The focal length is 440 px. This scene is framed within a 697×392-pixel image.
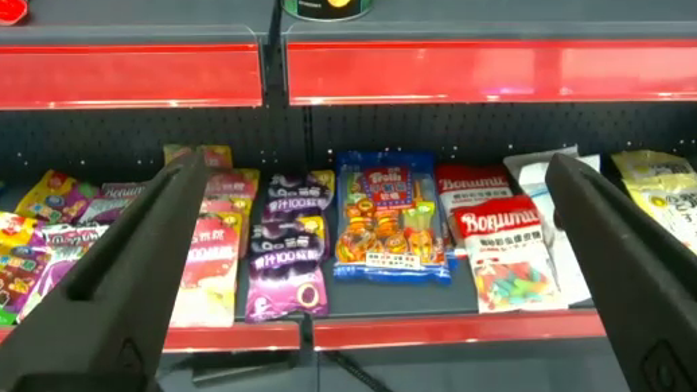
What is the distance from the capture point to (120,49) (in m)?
0.280

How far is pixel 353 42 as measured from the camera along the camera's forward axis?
0.281 metres

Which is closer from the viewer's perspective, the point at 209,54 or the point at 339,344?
the point at 209,54

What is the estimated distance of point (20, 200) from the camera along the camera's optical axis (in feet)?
2.373

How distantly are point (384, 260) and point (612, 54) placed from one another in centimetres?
39.1

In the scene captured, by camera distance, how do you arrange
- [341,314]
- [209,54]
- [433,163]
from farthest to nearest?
[433,163]
[341,314]
[209,54]

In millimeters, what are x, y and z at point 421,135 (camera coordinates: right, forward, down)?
(120, 732, -99)

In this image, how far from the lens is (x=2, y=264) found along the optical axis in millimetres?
625

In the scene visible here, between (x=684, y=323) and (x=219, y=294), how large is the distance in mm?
579

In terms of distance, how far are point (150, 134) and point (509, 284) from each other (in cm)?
59.3

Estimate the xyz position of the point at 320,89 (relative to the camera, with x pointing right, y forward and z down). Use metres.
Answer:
(-0.019, 0.288, -0.069)

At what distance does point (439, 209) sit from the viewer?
26.94 inches

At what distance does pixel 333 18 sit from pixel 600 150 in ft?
2.238

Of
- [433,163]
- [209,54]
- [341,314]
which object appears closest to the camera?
[209,54]

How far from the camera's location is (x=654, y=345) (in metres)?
0.085

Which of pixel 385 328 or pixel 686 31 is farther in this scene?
pixel 385 328

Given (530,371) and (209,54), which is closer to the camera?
(209,54)

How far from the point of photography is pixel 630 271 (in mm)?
92

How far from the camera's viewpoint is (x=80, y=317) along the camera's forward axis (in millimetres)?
77

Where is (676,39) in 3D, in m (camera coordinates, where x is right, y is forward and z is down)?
(0.217, 0.292, -0.104)

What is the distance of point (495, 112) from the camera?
0.711m

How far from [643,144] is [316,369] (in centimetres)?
75.8

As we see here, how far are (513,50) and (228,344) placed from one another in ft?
1.639
